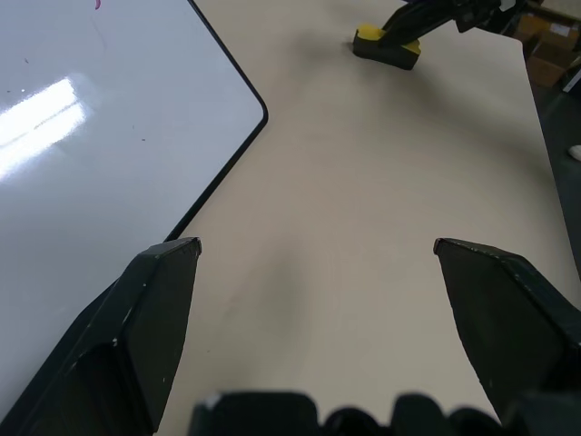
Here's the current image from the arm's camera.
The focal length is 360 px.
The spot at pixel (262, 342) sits 15.4 centimeters from the camera.
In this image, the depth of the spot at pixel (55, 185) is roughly 13.7 centimeters.
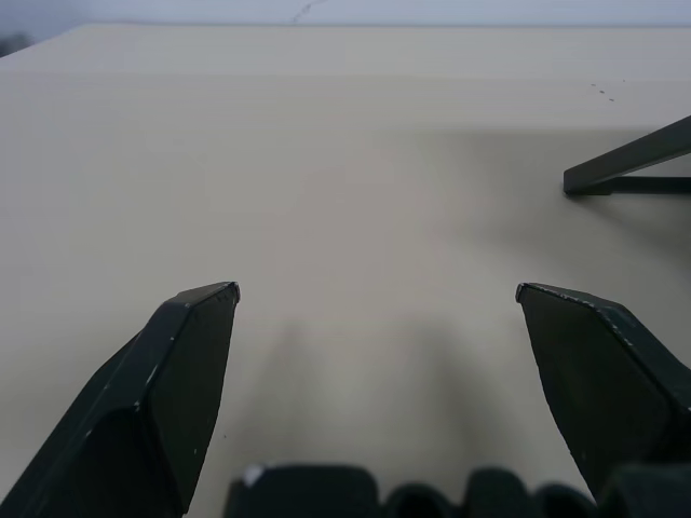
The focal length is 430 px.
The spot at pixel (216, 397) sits 8.6 centimeters from the camera.
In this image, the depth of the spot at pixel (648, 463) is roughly 6.2 centimeters.
